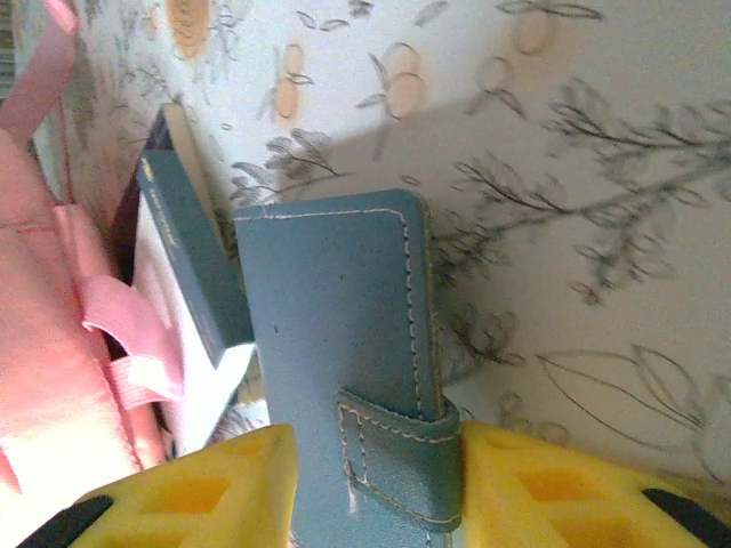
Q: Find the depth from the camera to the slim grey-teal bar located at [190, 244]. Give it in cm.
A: 15.7 cm
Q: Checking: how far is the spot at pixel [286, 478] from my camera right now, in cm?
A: 8.4 cm
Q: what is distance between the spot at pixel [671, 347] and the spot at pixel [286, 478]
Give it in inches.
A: 2.7 in
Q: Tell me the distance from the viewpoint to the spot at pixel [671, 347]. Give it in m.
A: 0.066 m
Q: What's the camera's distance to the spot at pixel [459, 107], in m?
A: 0.085 m
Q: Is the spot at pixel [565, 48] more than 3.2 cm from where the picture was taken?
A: Yes
